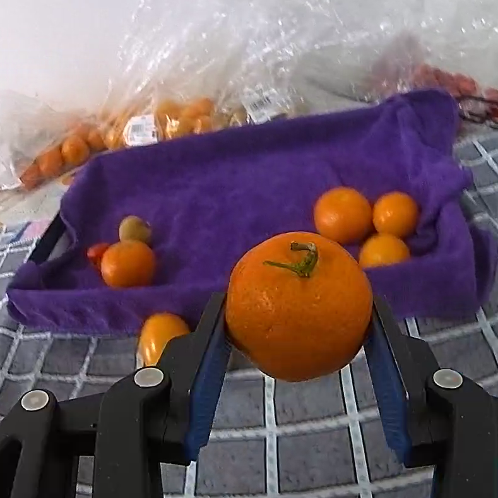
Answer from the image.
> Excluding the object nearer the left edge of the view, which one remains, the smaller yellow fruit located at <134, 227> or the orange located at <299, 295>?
the orange
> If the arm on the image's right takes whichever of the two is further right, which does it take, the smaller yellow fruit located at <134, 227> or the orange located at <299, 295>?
the orange
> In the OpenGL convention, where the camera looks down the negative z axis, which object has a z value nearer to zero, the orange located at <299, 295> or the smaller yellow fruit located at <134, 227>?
the orange
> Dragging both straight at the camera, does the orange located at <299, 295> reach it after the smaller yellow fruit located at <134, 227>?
no
